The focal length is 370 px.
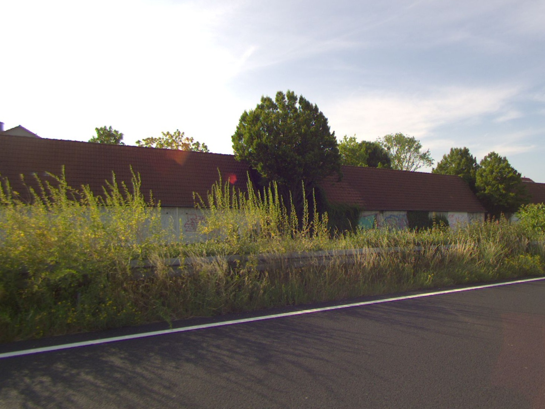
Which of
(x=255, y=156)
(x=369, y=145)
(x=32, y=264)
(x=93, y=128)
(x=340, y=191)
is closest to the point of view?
(x=32, y=264)

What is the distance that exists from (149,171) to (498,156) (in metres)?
36.7

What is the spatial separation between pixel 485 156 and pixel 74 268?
148 ft

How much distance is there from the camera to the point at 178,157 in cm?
2723

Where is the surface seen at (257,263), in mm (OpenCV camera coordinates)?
(-259, 1030, 6796)

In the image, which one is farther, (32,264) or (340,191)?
(340,191)

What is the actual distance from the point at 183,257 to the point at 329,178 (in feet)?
76.0

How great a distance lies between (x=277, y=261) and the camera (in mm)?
6984

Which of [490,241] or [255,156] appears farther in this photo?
[255,156]

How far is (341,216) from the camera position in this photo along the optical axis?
30628 millimetres

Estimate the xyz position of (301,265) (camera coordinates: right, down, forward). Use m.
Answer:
(0.57, 1.14, 7.20)

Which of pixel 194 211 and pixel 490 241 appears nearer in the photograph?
pixel 490 241

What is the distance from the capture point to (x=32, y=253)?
518 centimetres

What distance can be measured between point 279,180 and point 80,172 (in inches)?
496

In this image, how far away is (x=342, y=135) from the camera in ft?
218

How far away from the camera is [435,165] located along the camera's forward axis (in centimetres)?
4500

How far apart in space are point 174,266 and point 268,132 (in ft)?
67.6

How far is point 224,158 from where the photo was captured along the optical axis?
2893cm

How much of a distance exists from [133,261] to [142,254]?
57cm

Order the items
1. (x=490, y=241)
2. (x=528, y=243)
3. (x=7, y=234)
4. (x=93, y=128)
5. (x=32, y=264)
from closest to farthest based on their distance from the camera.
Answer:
(x=32, y=264)
(x=7, y=234)
(x=490, y=241)
(x=528, y=243)
(x=93, y=128)

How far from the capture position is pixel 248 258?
21.2 ft

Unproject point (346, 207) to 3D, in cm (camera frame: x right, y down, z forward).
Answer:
(619, 23, 3065)

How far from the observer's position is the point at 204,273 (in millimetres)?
5906
